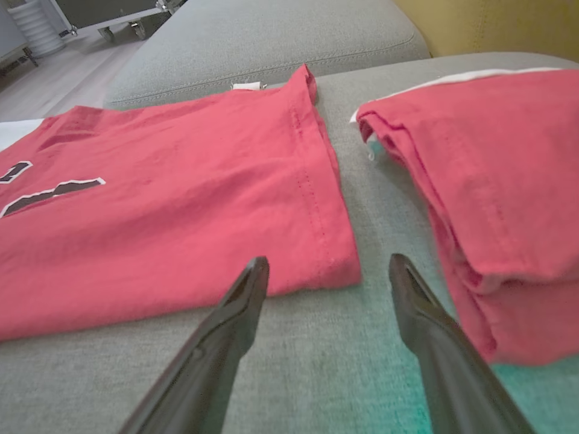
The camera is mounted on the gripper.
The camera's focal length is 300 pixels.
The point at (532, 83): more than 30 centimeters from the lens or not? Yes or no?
no
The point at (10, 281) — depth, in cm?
It's 15.5 centimeters away.
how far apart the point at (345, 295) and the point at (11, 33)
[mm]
Around 3238 millimeters.
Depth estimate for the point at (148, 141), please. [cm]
23.8 centimeters from the camera.
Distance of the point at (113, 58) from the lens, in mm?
2125 millimeters or so.
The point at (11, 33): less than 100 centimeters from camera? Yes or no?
no
